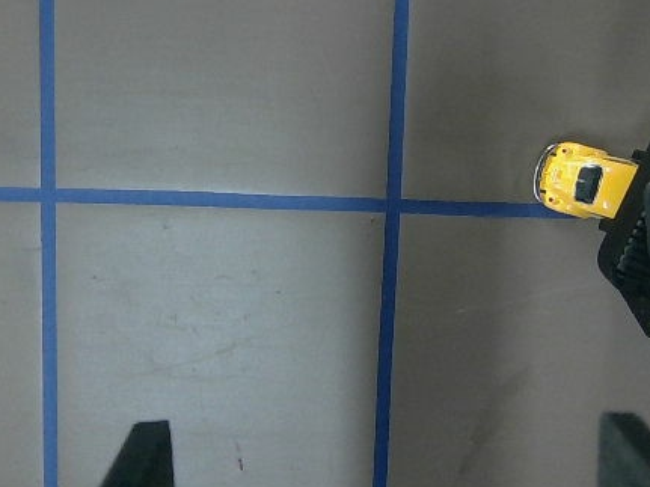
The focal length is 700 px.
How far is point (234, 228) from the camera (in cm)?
49.3
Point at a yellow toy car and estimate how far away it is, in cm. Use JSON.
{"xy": [582, 181], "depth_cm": 44.7}
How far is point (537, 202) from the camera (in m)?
0.490
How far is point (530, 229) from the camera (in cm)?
49.3
